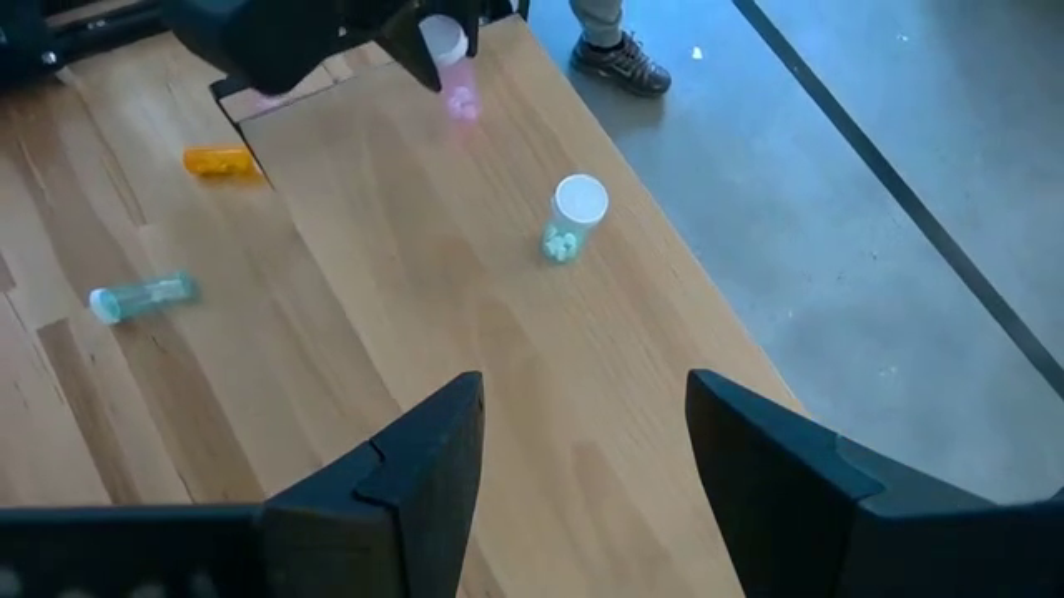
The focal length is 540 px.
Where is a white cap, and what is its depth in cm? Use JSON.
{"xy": [582, 198], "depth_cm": 26.5}
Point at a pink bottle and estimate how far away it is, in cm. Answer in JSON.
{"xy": [441, 30], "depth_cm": 32.6}
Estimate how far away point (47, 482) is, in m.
0.369
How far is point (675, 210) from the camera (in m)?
1.493
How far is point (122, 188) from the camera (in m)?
0.436
